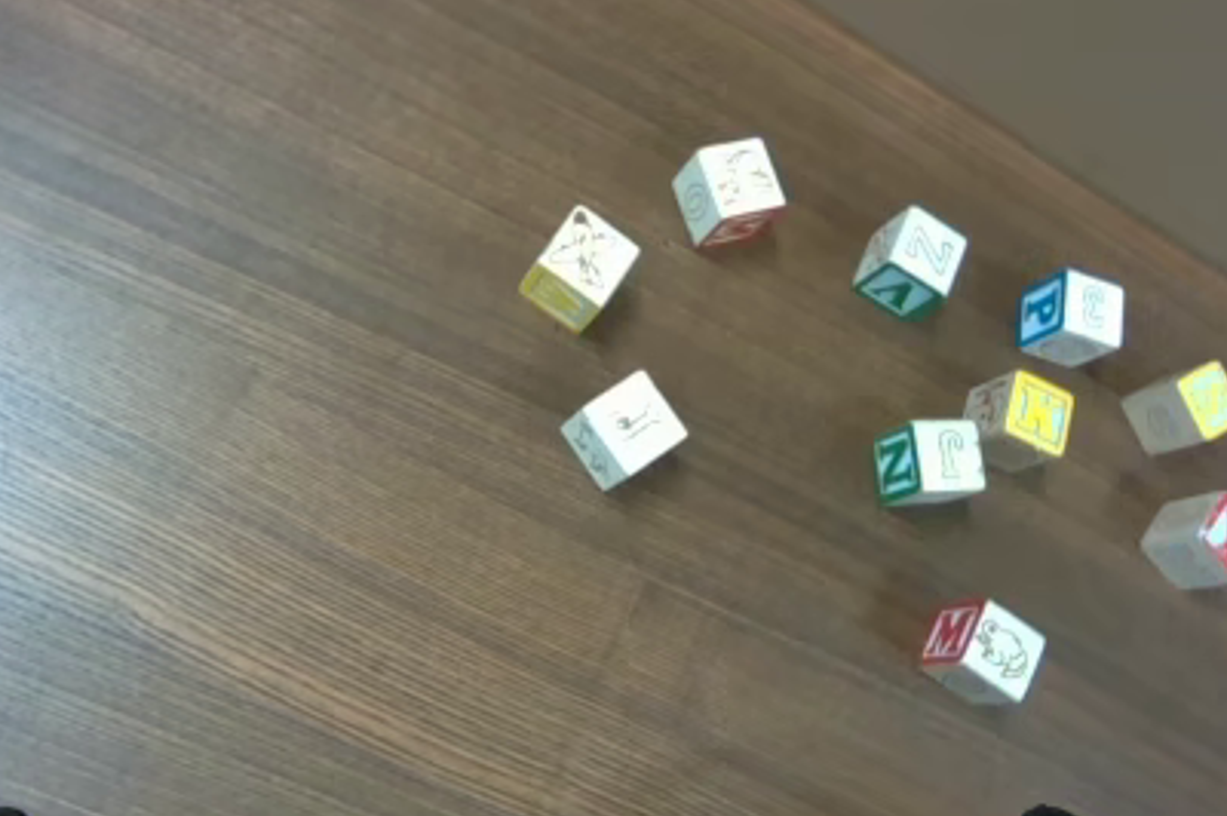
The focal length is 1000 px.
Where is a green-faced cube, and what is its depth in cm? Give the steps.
Position in the image: (915, 250)
Edge pixels: (883, 307), (937, 221)
Size in pixels = sqrt((937 - 883)^2 + (307 - 221)^2) = 102 px
Actual size: about 4.0 cm
Depth = focal length * actual size / size in pixels = 1000 * 4.0 / 102 = 39.2 cm
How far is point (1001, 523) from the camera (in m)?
0.429
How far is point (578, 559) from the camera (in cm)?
37.6
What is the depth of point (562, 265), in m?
0.365
